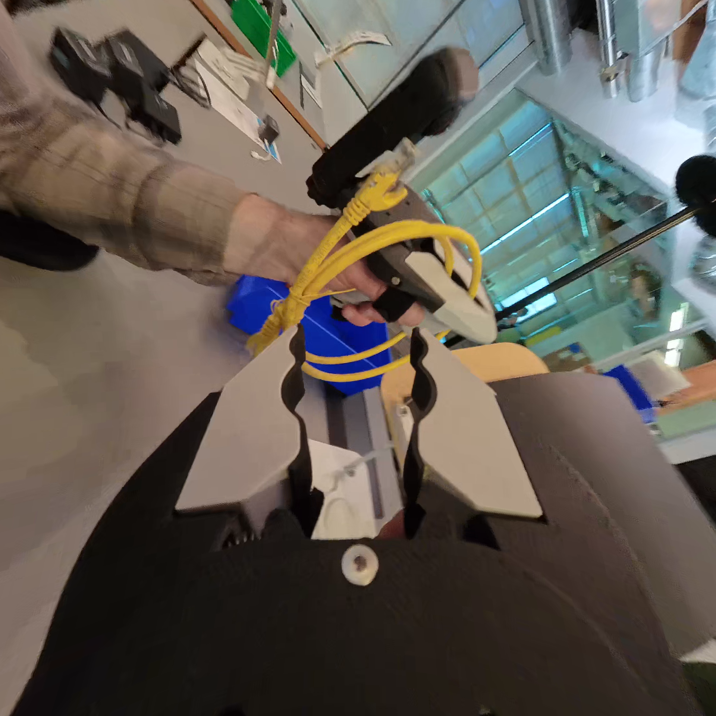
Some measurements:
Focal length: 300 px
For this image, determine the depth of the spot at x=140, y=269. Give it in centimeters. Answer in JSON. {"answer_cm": 37.6}
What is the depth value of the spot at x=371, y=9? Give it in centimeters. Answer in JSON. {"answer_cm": 353.1}
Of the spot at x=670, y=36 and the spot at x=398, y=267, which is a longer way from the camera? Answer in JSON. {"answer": "spot at x=670, y=36"}
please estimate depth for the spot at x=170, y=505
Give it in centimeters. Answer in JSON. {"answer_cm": 6.2}
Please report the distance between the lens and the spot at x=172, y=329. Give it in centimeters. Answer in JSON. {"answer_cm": 37.0}
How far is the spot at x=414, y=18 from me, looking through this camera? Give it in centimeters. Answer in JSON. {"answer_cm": 363.3}
